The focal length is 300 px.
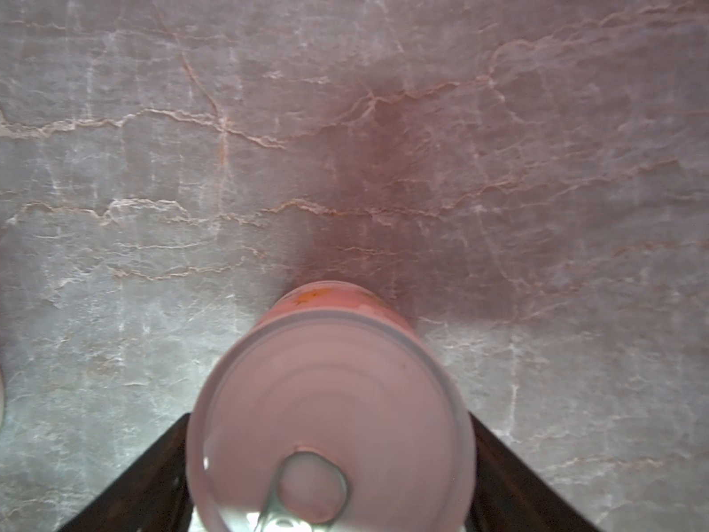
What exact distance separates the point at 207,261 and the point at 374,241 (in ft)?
0.259

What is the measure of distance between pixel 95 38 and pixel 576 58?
0.728 feet

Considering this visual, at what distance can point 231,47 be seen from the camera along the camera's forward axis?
5.18 inches

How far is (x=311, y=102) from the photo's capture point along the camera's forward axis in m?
0.135

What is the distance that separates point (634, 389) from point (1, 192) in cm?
30.9

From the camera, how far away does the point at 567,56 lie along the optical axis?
0.143 m

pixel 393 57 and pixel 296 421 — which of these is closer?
pixel 296 421

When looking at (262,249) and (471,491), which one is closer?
(471,491)

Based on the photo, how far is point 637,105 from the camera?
5.73 inches

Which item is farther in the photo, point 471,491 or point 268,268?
point 268,268

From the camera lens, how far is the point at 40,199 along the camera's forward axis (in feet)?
0.417

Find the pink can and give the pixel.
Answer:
(329,368)

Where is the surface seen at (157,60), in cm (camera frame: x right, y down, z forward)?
(-9.3, -9.1, 12.9)

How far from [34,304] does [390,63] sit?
0.201 m

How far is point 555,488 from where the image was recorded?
0.489 feet

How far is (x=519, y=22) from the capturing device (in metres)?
0.141

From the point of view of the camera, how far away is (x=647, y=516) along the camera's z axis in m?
0.152

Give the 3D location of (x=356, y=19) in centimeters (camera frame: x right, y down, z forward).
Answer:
(0.0, -10.5, 13.5)
